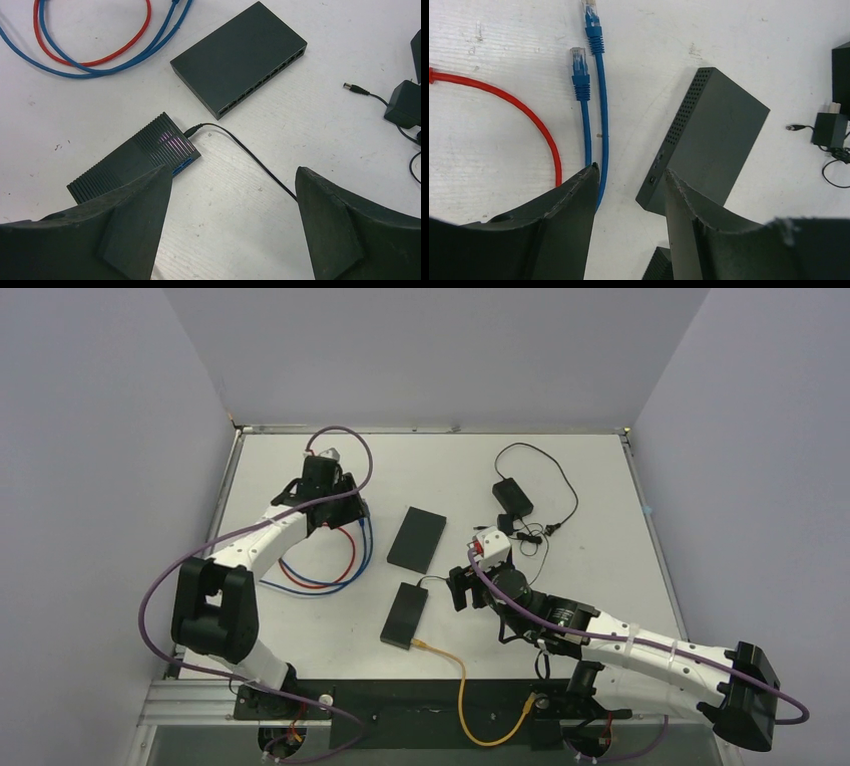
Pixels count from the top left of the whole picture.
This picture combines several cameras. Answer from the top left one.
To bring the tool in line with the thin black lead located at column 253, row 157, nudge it right.
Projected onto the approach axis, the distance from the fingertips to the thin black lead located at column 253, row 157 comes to 10.3 cm.
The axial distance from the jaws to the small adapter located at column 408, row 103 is 14.6 cm.
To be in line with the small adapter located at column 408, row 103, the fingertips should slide 20.9 cm right.
